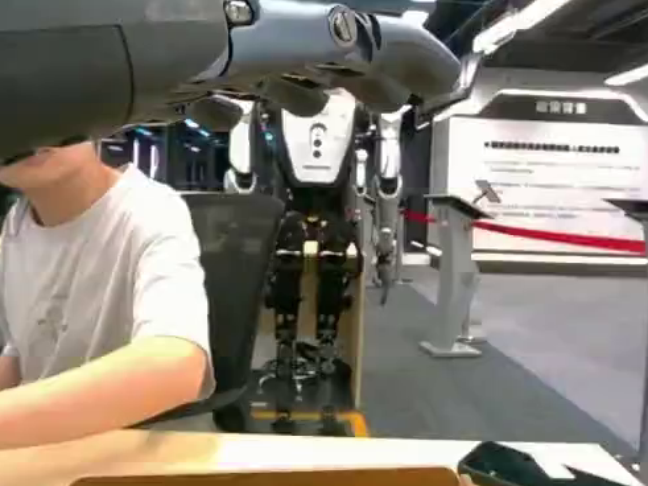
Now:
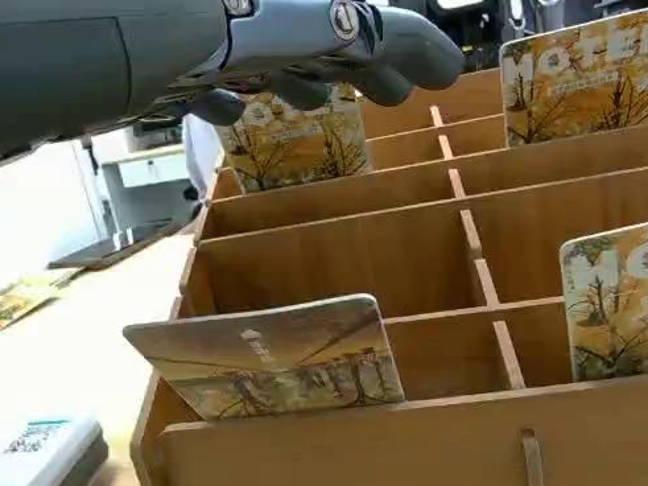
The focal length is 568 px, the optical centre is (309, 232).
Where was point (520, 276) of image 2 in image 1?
out of view
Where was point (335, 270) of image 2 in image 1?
out of view
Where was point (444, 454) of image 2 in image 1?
out of view
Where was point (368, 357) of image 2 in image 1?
out of view
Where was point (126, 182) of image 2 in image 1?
out of view
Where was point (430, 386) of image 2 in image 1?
out of view
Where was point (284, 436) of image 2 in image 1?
out of view
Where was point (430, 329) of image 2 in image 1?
out of view
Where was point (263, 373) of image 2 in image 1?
out of view
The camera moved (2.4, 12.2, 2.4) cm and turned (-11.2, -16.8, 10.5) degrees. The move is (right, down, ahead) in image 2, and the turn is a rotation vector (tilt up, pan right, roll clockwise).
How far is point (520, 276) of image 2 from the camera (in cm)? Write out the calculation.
Match in image 1: out of view, so can't triangulate
Depth by eye ≈ 20.0 cm
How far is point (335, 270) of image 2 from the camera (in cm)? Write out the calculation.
Match in image 1: out of view, so can't triangulate
Depth by eye ≈ 20.9 cm
